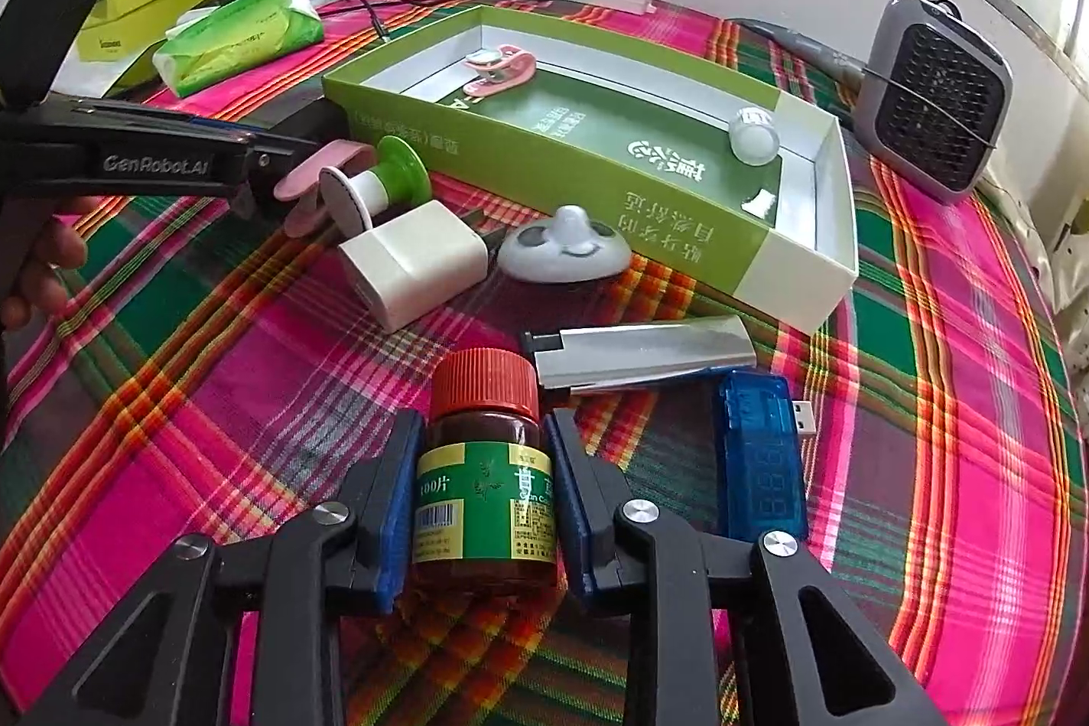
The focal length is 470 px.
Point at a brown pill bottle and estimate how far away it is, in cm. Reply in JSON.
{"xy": [484, 493], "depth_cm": 8.8}
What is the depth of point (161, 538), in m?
0.103
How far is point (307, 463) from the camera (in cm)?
12.2
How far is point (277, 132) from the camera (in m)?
0.184
